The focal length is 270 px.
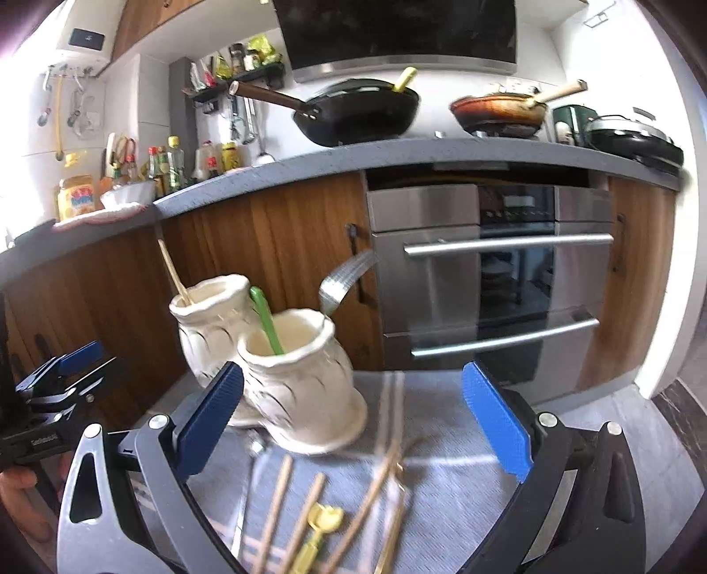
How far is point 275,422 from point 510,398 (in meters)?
0.18

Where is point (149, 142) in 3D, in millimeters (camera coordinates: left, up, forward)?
(777, 571, 721)

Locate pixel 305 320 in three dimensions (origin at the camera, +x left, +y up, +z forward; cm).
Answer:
(4.1, -2.8, 24.2)

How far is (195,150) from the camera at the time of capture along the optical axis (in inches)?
36.27

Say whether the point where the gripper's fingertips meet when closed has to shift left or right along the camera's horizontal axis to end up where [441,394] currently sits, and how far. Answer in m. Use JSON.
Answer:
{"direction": "right", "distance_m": 0.099}

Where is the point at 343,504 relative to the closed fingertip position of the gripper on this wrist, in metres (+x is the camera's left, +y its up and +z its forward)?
(0.007, -0.137, 0.041)

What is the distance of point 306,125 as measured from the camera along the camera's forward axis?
60.5 cm

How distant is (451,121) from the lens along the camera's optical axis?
33.65 inches

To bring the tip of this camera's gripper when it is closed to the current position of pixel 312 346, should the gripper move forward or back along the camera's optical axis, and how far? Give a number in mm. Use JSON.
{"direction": "forward", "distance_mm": 63}

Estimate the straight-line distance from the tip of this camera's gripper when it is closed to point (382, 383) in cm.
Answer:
18.9

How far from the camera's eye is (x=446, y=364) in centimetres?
57.1

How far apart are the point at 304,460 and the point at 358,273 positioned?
0.18 m

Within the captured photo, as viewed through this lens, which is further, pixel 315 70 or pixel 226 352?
pixel 315 70

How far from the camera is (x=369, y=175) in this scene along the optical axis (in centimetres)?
46.9

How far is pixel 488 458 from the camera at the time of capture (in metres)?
0.18

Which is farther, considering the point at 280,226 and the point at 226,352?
the point at 280,226

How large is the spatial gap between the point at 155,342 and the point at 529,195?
0.83 metres

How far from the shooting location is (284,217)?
0.48 metres

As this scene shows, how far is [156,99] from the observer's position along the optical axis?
697 millimetres

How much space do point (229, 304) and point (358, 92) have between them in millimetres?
558

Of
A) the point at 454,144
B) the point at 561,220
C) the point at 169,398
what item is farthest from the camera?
the point at 561,220

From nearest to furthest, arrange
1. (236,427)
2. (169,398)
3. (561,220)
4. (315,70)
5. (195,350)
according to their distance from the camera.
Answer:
(195,350) < (236,427) < (169,398) < (561,220) < (315,70)

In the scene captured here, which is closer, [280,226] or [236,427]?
[236,427]

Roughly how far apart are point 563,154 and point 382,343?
553 mm

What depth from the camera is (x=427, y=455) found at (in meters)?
0.20

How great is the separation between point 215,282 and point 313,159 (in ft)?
0.88

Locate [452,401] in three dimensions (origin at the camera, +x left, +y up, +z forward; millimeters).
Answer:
(-109, -119, 259)
